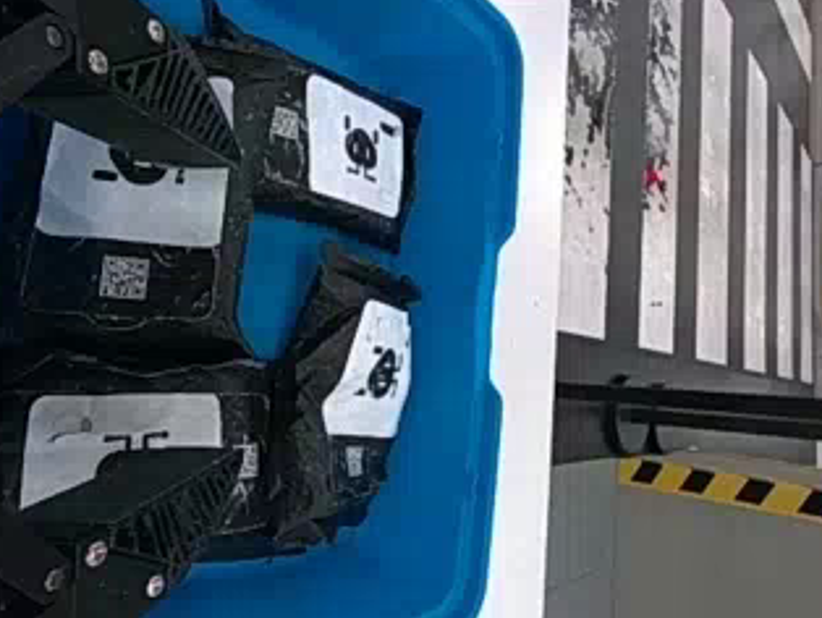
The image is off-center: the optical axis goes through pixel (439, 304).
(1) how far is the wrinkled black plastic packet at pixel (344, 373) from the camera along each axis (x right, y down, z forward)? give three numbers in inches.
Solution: [-1.7, 1.2, 10.2]
